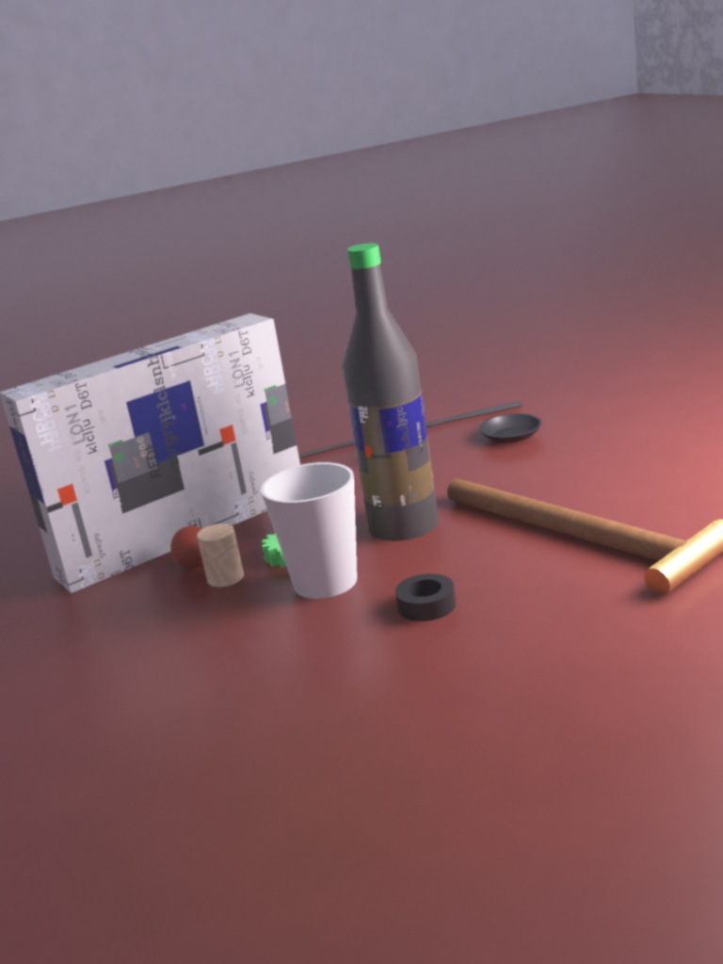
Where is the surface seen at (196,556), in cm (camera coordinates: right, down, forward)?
(-17.1, 7.7, 113.9)

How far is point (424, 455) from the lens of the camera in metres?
1.128

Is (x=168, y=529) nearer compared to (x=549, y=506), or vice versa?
(x=549, y=506)

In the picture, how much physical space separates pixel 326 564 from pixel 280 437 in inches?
10.00

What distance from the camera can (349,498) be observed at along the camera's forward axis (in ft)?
3.393

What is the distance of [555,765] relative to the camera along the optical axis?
0.788 metres

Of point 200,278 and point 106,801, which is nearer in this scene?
point 106,801

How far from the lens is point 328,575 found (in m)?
1.049

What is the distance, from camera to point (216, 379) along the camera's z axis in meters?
1.187

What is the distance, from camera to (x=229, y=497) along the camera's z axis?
1.233 metres

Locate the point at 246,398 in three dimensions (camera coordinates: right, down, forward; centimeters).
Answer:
(-12.7, -9.2, 121.4)

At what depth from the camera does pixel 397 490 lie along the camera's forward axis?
1.126m

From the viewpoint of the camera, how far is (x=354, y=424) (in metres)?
1.119

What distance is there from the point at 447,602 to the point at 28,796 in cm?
38.9

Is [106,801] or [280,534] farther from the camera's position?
[280,534]

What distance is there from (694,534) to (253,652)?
440 mm

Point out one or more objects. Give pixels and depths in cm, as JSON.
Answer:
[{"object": "bowl", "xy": [510, 427], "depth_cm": 138.1}]

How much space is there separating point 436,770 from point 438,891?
118mm
